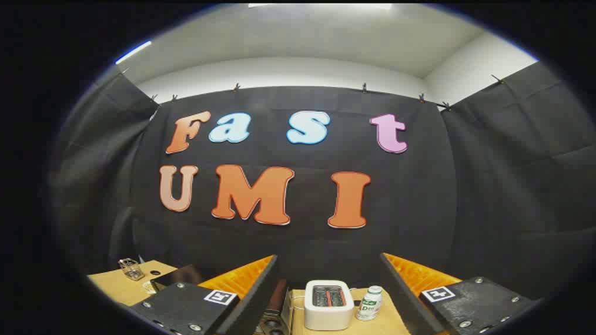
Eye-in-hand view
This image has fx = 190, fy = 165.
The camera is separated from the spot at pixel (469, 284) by 4.9cm.
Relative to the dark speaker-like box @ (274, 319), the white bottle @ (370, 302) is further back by 8.2cm.
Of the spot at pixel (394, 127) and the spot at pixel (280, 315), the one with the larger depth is the spot at pixel (394, 127).
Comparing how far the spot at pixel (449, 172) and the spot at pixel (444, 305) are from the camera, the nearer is the spot at pixel (444, 305).
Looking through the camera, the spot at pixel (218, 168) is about 88.6cm away.
